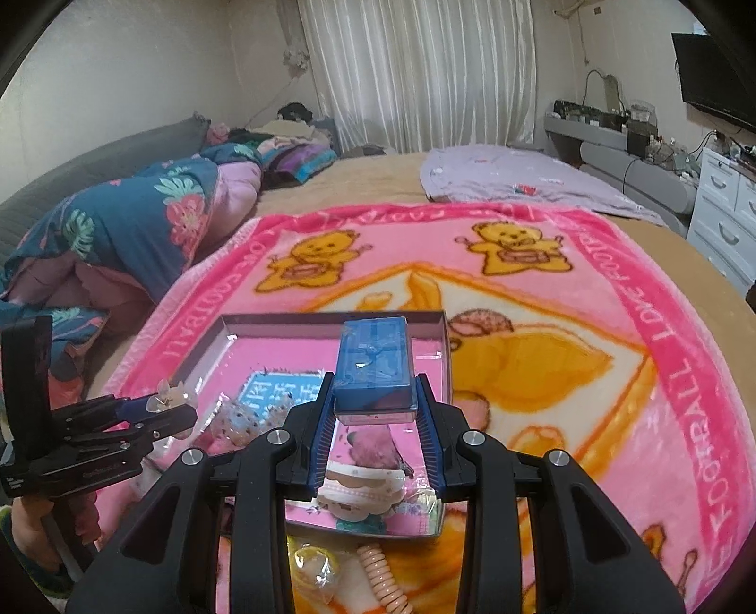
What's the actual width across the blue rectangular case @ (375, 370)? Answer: My estimate is 29 mm.
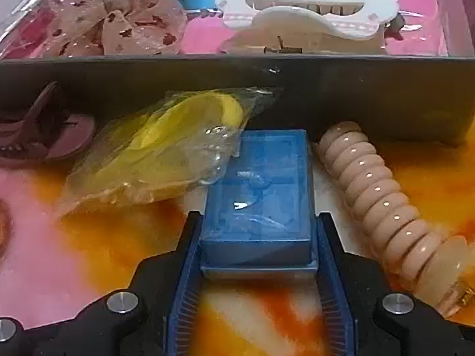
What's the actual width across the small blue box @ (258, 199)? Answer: My estimate is 30 mm.
